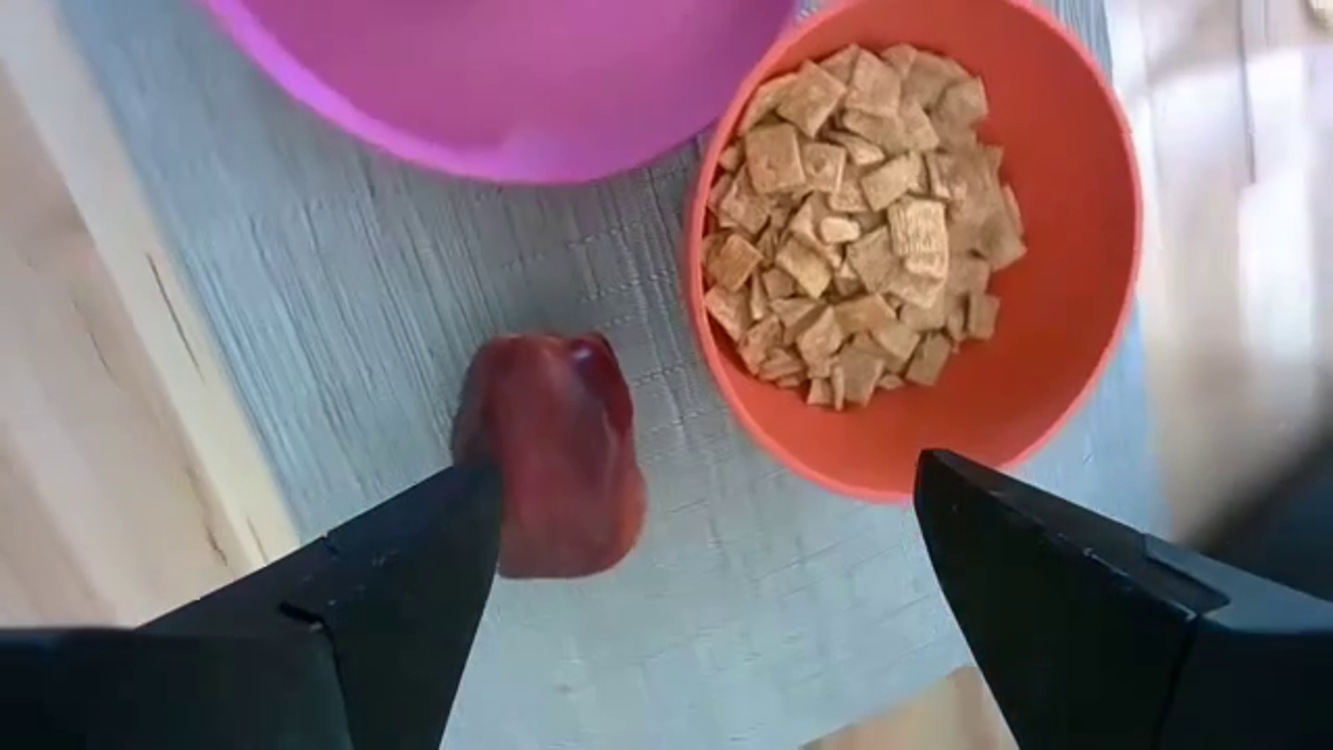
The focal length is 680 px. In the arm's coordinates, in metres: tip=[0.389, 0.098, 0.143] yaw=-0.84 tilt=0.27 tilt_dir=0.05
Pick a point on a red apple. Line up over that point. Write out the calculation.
Red apple: pixel (555, 451)
Where the gripper would land: (626, 369)
Offset right in the image ≈ -0.027 m
Offset up in the image ≈ -0.015 m
Image right, in the arm's axes = (cos(yaw), sin(yaw)) = (cos(-0.84), sin(-0.84)) = (0.667, -0.745)
Image up, in the arm's axes = (-sin(yaw), cos(yaw)) = (0.745, 0.667)
Move = offset right × image right + offset up × image up = -0.027 × (0.667, -0.745) + (-0.015) × (0.745, 0.667) = (-0.029, 0.010) m
Target = tip + move = (0.389, 0.098) + (-0.029, 0.010) = (0.360, 0.108) m
Distance to move = √((-0.029)² + 0.010²) = 0.031 m
Lined up to begin with (within 0.02 m)? 0.031 ≥ 0.02, so no
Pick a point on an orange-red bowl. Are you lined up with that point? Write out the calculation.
Orange-red bowl: pixel (929, 219)
Where the gripper would land: (626, 369)
Offset right in the image ≈ 0.096 m
Offset up in the image ≈ 0.053 m
Image right, in the arm's axes = (cos(yaw), sin(yaw)) = (cos(-0.84), sin(-0.84)) = (0.667, -0.745)
Image up, in the arm's axes = (-sin(yaw), cos(yaw)) = (0.745, 0.667)
Move = offset right × image right + offset up × image up = 0.096 × (0.667, -0.745) + 0.053 × (0.745, 0.667) = (0.104, -0.036) m
Target = tip + move = (0.389, 0.098) + (0.104, -0.036) = (0.493, 0.062) m
Distance to move = √(0.104² + (-0.036)²) = 0.110 m
Lined up (within 0.02 m)? 0.110 ≥ 0.02, so no
